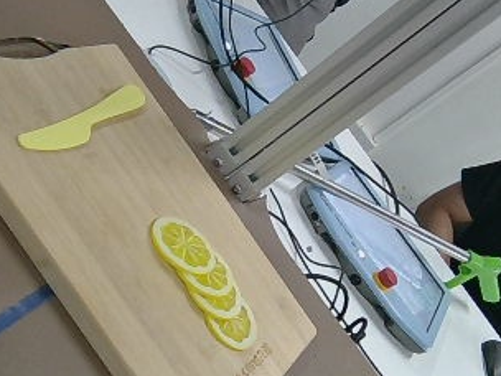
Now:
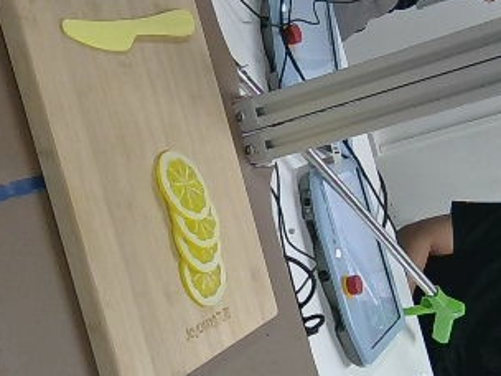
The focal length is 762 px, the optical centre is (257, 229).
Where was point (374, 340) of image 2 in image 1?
[427, 322]
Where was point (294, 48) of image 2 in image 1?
[250, 79]
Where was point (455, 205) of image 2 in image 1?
[465, 172]
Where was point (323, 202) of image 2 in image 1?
[330, 210]
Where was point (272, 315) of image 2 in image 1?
[313, 336]
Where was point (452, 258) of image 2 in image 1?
[475, 224]
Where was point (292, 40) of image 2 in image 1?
[246, 72]
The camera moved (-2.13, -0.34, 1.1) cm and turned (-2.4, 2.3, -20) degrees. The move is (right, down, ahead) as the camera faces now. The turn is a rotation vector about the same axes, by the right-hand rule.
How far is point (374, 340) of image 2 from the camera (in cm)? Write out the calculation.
Match in image 1: (427, 322)
Lens distortion: small
Corrected for the turn = (427, 322) rotated by (2.4, -2.3, 20) degrees = (359, 336)
Parallax in x = 359 - 374 = -15 px
Pixels from centre = 359 - 257 = 102 px
Depth = (focal length * move right - pixels from centre * move ahead) / parallax = (762 * (-2.13) - 102 * 1.1) / (-15) = (-1623.06 - 112.2) / (-15) = -1735.26 / (-15) = 115.7 cm
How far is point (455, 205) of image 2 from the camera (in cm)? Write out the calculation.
Match in image 1: (465, 172)
Lens distortion: small
Corrected for the turn = (465, 172) rotated by (2.4, -2.3, 20) degrees = (446, 210)
Parallax in x = 446 - 455 = -9 px, too small to triangulate
Estimated depth: about 182.5 cm
